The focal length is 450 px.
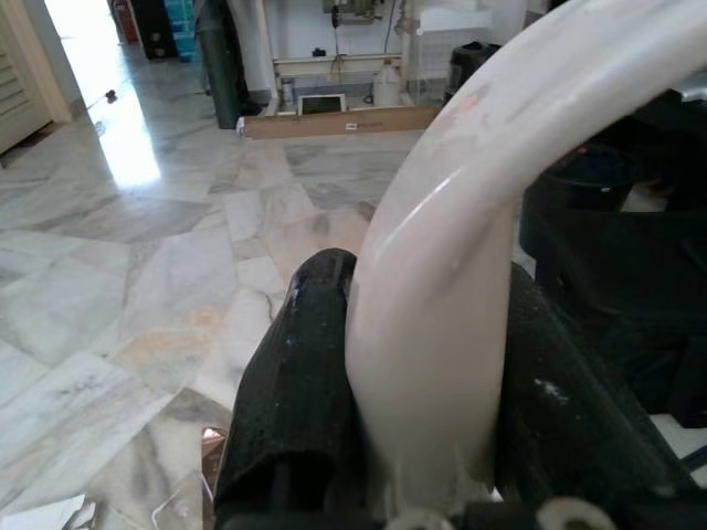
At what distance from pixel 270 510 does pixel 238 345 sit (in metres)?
0.99

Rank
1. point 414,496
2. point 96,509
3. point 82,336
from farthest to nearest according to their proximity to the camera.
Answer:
1. point 82,336
2. point 96,509
3. point 414,496

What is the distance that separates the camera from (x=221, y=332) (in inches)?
40.71

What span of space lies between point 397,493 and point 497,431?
0.055ft

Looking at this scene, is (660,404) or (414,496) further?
(660,404)

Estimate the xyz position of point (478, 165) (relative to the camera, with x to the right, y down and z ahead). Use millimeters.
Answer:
(19, -15, 69)

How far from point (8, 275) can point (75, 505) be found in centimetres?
84.4

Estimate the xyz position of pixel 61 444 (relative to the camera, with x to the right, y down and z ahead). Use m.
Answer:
(-0.545, 0.344, 0.824)

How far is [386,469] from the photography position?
0.203ft

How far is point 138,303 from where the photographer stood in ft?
3.72

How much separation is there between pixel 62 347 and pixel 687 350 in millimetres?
1253

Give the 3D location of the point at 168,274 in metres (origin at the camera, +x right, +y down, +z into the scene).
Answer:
(-0.515, 0.042, 1.228)

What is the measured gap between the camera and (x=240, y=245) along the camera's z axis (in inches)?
52.12

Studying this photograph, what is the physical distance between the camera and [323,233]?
1362 millimetres

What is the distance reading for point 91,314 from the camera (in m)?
1.11

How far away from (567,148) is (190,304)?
115.0 centimetres

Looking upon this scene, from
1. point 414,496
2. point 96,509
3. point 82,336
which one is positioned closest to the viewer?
point 414,496

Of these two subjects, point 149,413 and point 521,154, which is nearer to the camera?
point 521,154

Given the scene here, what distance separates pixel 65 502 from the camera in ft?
2.33

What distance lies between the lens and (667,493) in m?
0.07

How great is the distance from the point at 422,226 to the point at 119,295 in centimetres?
126.5

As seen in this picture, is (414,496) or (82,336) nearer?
(414,496)

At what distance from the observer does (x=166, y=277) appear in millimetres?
1215
